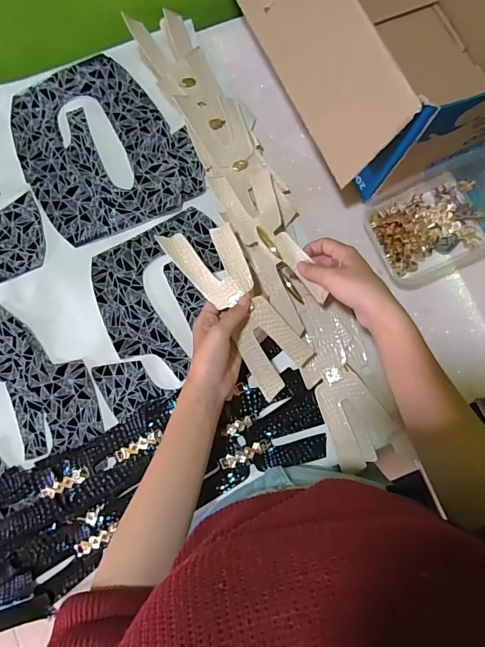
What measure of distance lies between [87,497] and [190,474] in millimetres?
163

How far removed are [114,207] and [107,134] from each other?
0.104m

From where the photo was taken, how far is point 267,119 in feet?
1.819

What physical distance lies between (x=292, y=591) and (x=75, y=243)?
0.448 metres

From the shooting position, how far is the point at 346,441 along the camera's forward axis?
0.481m

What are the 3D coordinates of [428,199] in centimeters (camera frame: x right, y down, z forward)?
(24.3, -16.2, 52.4)

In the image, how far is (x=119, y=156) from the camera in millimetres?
522

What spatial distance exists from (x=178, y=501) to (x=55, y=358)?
235 mm

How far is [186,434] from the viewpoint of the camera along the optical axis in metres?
0.392

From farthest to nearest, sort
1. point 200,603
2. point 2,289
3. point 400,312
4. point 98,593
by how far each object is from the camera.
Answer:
point 2,289 → point 400,312 → point 98,593 → point 200,603

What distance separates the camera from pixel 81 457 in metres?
0.469

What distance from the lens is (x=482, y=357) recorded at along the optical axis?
501mm

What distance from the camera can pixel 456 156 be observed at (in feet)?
1.592

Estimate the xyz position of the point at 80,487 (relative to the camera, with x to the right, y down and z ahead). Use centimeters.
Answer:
(-18.7, 18.9, 46.3)

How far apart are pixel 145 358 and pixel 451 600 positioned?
0.382m

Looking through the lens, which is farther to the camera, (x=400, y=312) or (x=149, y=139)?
(x=149, y=139)

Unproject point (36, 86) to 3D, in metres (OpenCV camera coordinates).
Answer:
(-0.272, -0.313, 0.530)

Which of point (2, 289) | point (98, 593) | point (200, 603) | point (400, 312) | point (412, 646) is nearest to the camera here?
point (412, 646)

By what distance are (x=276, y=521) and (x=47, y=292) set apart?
0.387 metres

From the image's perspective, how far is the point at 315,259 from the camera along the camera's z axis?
0.471 meters

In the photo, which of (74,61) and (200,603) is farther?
(74,61)

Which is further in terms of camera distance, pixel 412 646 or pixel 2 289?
pixel 2 289

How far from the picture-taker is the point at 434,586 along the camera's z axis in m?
0.184
